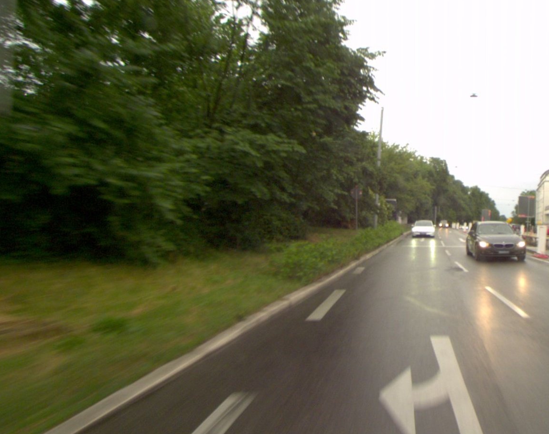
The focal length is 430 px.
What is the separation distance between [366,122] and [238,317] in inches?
470

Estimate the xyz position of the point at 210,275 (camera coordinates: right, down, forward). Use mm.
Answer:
(-1282, 1348, 10891)

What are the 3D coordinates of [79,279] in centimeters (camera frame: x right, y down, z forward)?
(-324, 113, 921)

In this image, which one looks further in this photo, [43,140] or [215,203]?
[215,203]

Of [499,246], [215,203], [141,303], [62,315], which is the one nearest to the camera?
[62,315]

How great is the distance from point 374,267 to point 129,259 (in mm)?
7864

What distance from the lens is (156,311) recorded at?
7.25 metres

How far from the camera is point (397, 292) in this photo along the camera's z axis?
979 cm

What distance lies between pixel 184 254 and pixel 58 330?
6.64 meters

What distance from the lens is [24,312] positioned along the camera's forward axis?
20.8 ft

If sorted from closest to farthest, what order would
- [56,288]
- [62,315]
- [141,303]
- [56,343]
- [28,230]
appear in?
1. [56,343]
2. [62,315]
3. [141,303]
4. [56,288]
5. [28,230]

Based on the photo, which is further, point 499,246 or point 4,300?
point 499,246

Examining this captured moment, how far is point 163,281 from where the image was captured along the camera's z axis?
31.5 feet

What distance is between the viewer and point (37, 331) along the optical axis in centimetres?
597

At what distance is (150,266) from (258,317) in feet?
9.19

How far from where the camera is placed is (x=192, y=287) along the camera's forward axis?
890 centimetres

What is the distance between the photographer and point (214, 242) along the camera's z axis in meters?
14.5

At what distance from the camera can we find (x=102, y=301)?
24.7 feet

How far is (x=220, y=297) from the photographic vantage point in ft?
26.7

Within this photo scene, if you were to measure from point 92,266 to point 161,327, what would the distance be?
419 centimetres

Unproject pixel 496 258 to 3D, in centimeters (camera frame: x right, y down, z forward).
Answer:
(836, 157, 1488)

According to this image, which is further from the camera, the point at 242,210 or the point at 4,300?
the point at 242,210

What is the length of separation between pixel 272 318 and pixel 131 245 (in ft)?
10.9
